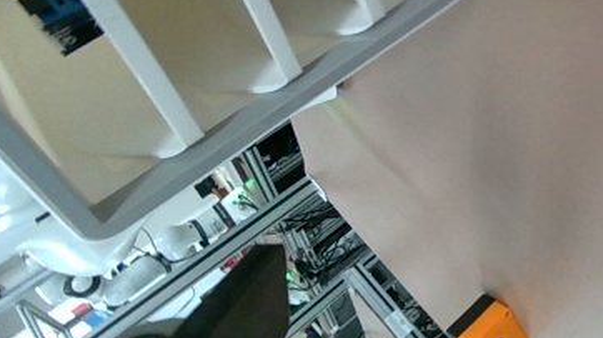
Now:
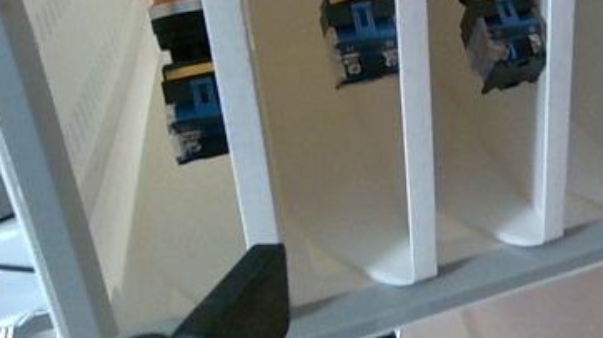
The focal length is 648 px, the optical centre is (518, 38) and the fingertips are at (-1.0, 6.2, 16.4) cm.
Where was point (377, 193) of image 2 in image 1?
[234, 34]
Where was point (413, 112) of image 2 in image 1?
out of view
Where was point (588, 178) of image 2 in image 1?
out of view
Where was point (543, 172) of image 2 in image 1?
out of view
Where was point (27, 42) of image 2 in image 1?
out of view
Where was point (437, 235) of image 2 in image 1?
[293, 50]
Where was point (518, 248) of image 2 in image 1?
[357, 35]
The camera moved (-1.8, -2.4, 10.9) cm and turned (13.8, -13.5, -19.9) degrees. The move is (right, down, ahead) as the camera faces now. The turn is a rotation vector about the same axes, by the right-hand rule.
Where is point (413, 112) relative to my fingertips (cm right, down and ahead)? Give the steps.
Same point in image 1: out of view, so can't triangulate
Depth by eye ≈ 26.4 cm
Right of the camera = (x - centre x) · depth / focal length = (413 - 518) · 26.4 / 648 = -4.3 cm
Down from the camera = (y - centre y) · depth / focal length = (112 - 38) · 26.4 / 648 = 3.0 cm
Offset = (right, down, depth) - fingertips = (-4.3, 3.0, 26.4) - (-1.0, 6.2, 16.4) = (-3.3, -3.2, 10.0) cm
Would the fingertips close on that exact spot? no
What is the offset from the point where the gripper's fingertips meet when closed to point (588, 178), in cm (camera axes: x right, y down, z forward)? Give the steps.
Same point in image 1: out of view, so can't triangulate
Depth by eye ≈ 37.1 cm
Right of the camera = (x - centre x) · depth / focal length = (588 - 518) · 37.1 / 648 = 4.0 cm
Down from the camera = (y - centre y) · depth / focal length = (178 - 38) · 37.1 / 648 = 8.0 cm
Offset = (right, down, depth) - fingertips = (4.0, 8.0, 37.1) - (-1.0, 6.2, 16.4) = (5.0, 1.8, 20.7) cm
Would the fingertips close on that exact spot? no
